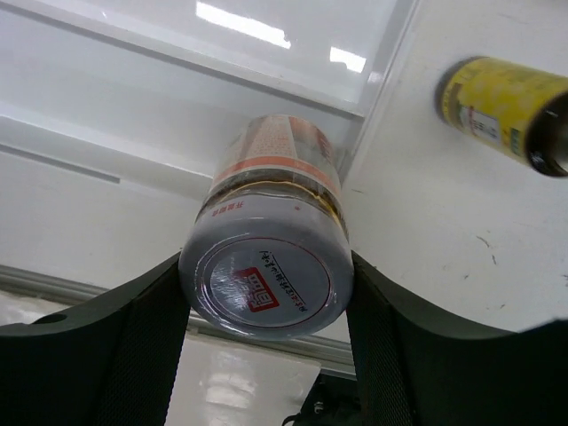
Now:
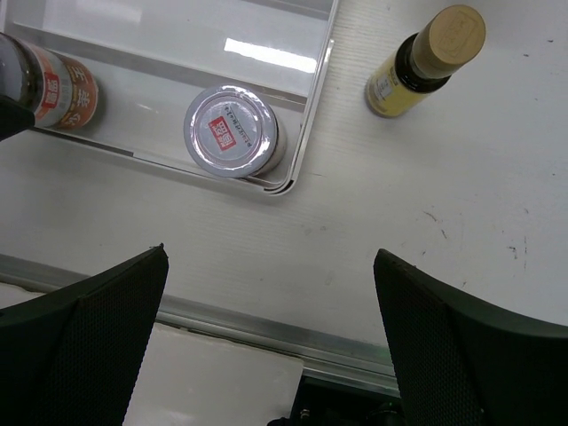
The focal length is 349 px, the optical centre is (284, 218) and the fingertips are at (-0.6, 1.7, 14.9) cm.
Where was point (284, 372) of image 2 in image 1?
[299, 373]
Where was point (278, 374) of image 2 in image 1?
[293, 374]
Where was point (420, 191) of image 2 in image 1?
[478, 214]
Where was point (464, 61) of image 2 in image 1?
out of view
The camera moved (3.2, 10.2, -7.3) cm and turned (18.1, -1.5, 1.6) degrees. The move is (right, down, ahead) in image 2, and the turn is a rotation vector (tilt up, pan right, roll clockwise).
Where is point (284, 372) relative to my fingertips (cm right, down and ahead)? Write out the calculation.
Match in image 1: (299, 373)
Lens distortion: small
Corrected for the turn = (299, 373) rotated by (-18.1, 1.5, -1.6) degrees = (320, 532)
Parallax in y = 532 - 372 = 160 px
Pixels from centre = 532 - 218 = 314 px
Depth = (focal length × move down - pixels from centre × move ahead) / parallax = (349 × 10.2 - 314 × (-7.3)) / 160 = (3559.8 - (-2292.2)) / 160 = 5852 / 160 = 36.6 cm
Right of the camera = (x - centre x) × depth / focal length = (284 - 284) × 36.6 / 349 = 0.0 cm
Down from the camera = (y - centre y) × depth / focal length = (372 - 218) × 36.6 / 349 = 16.2 cm
From the fingertips = (right, down, depth) - fingertips = (0.0, 16.2, 36.6) - (-0.6, 1.7, 14.9) = (0.6, 14.5, 21.7) cm
Between the fingers? no
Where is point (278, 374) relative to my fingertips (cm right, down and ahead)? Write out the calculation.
Match in image 1: (293, 374)
Lens distortion: small
Corrected for the turn = (293, 374) rotated by (-18.1, 1.5, -1.6) degrees = (313, 534)
Parallax in y = 534 - 374 = 160 px
Pixels from centre = 534 - 218 = 316 px
Depth = (focal length × move down - pixels from centre × move ahead) / parallax = (349 × 10.2 - 316 × (-7.3)) / 160 = (3559.8 - (-2306.8)) / 160 = 5866.6 / 160 = 36.7 cm
Right of the camera = (x - centre x) × depth / focal length = (278 - 284) × 36.7 / 349 = -0.6 cm
Down from the camera = (y - centre y) × depth / focal length = (374 - 218) × 36.7 / 349 = 16.4 cm
From the fingertips = (right, down, depth) - fingertips = (-0.6, 16.4, 36.7) - (-0.6, 1.7, 14.9) = (0.0, 14.7, 21.8) cm
Between the fingers? no
